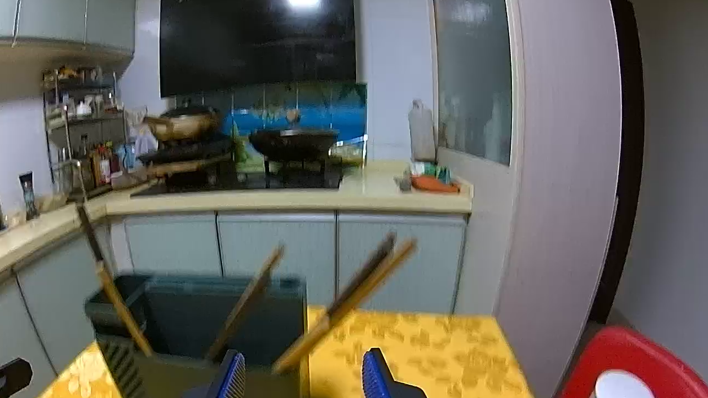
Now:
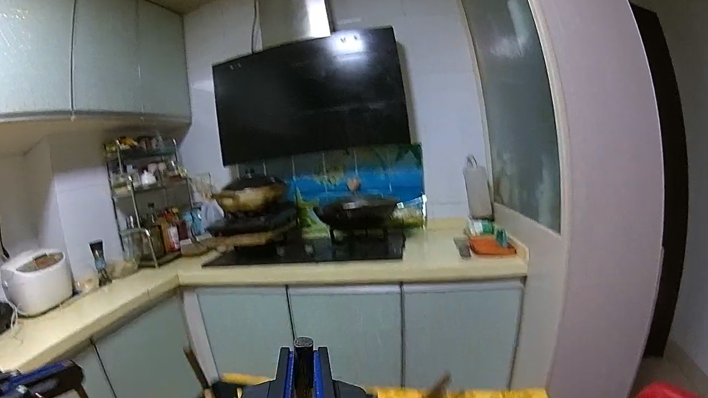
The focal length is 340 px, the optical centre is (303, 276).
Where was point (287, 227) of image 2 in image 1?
[220, 158]
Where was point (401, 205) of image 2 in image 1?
[340, 142]
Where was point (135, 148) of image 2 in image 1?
[74, 79]
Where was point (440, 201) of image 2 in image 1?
[381, 142]
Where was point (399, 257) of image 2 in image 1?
[335, 187]
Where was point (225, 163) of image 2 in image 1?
[163, 95]
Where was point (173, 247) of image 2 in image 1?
[103, 181]
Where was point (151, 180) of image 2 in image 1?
[86, 111]
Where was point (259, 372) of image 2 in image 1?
hidden
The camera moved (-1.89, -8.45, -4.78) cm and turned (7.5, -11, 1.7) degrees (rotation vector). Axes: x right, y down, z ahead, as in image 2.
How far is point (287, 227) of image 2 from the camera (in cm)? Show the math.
In image 1: (220, 158)
Lens distortion: too large to triangulate
Estimated depth ~ 138.1 cm
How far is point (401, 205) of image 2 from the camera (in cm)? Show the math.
In image 1: (340, 142)
Lens distortion: too large to triangulate
Estimated depth ~ 143.6 cm
